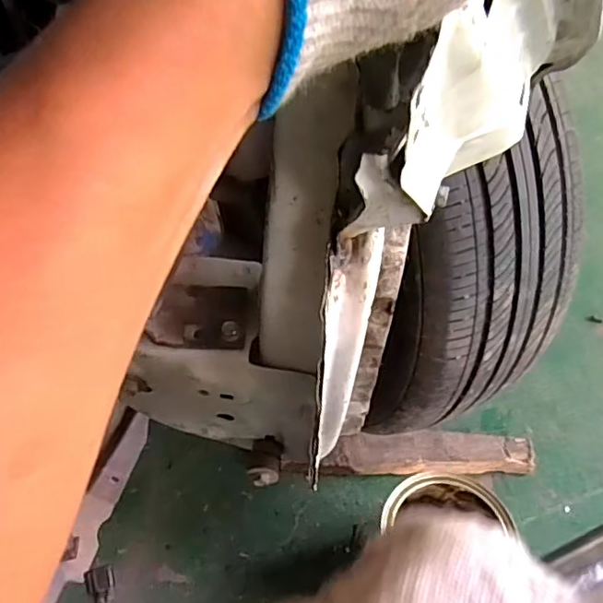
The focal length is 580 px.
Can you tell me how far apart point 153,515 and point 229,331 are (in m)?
0.606

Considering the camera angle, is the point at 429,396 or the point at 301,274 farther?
the point at 429,396

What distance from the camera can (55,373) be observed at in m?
0.102

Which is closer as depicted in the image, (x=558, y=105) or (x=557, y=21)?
(x=557, y=21)

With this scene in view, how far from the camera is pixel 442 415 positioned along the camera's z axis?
0.684 m

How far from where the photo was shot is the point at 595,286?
3.832 ft

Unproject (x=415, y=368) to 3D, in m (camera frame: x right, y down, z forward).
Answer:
(0.121, 0.071, 0.613)

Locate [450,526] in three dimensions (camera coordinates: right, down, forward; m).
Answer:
(0.052, 0.079, 0.202)

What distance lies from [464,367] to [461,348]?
3.2cm

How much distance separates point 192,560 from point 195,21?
83.0 cm

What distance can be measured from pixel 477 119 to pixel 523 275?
34.0 centimetres

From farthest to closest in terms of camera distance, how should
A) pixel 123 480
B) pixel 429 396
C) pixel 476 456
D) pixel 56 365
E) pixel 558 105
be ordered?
1. pixel 476 456
2. pixel 123 480
3. pixel 429 396
4. pixel 558 105
5. pixel 56 365

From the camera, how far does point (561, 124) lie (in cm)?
54.8

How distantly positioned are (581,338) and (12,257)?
115.5 centimetres

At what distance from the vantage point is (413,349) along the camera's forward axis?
59.9 cm

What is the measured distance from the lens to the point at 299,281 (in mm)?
326

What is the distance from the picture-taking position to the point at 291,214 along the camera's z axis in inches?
12.54

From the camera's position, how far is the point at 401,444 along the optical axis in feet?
2.950

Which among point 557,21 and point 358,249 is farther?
point 358,249

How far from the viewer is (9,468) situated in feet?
0.314

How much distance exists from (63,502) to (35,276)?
1.81 inches

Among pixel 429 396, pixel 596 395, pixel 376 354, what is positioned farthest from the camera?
pixel 596 395

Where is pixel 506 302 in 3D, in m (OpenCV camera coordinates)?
(0.203, 0.001, 0.570)
